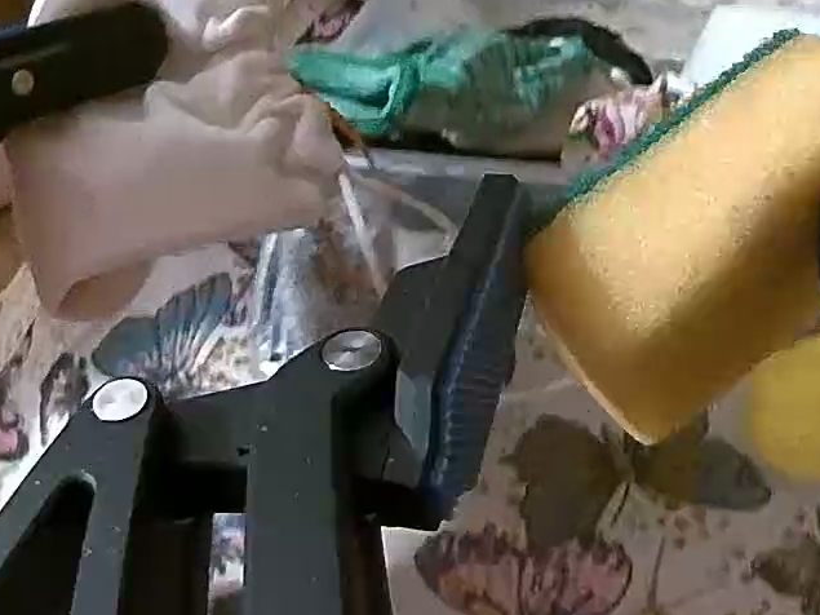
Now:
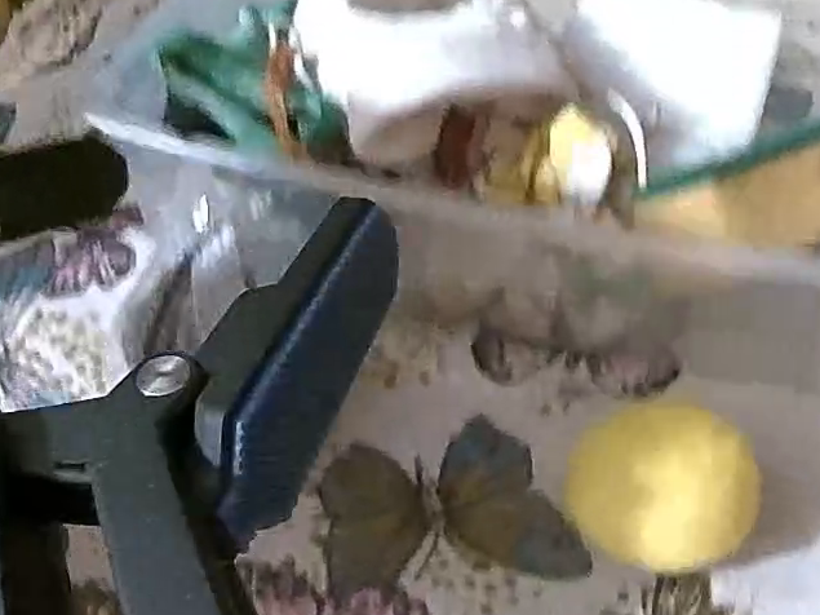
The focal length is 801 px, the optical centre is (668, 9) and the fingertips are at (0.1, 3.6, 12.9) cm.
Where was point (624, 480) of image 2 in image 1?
[795, 404]
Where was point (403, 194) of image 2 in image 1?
[566, 174]
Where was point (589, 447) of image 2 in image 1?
[759, 391]
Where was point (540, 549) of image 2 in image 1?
[723, 486]
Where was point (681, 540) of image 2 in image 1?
out of view
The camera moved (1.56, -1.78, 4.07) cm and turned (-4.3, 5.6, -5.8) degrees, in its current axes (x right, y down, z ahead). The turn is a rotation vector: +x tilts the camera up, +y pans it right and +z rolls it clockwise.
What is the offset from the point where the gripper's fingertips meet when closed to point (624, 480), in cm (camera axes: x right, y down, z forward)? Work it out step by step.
In image 1: (795, 404)
Lens distortion: too large to triangulate
Estimated depth ≈ 16.4 cm
Right of the camera ≈ -1.0 cm
Down from the camera ≈ 11.0 cm
From the fingertips = (right, down, depth) - fingertips = (-1.0, 11.0, 16.4) - (0.1, 3.6, 12.9) = (-1.1, 7.4, 3.5) cm
Between the fingers? no
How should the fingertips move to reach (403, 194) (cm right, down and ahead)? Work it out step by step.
In image 1: (566, 174)
Lens distortion: too large to triangulate
Estimated depth ≈ 18.6 cm
Right of the camera ≈ -6.5 cm
Down from the camera ≈ 4.6 cm
From the fingertips = (right, down, depth) - fingertips = (-6.5, 4.6, 18.6) - (0.1, 3.6, 12.9) = (-6.6, 1.0, 5.7) cm
Between the fingers? no
